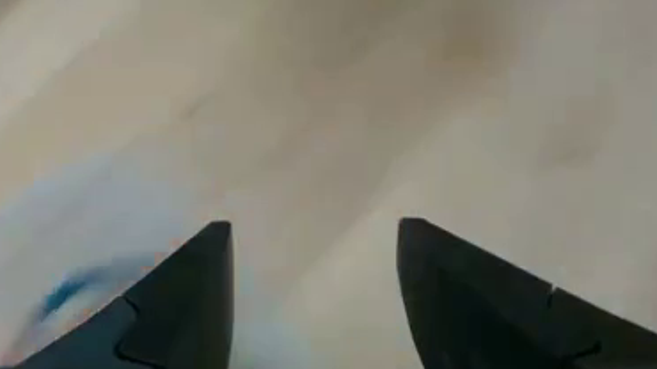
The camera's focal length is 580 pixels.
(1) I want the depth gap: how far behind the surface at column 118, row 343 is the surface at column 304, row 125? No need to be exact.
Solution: 0.18m
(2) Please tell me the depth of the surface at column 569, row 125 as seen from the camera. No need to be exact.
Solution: 0.24m
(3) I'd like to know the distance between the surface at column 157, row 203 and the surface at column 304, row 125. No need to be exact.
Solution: 0.07m
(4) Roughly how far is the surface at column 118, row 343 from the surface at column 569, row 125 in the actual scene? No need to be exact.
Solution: 0.22m
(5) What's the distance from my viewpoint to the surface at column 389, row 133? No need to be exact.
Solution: 0.24m
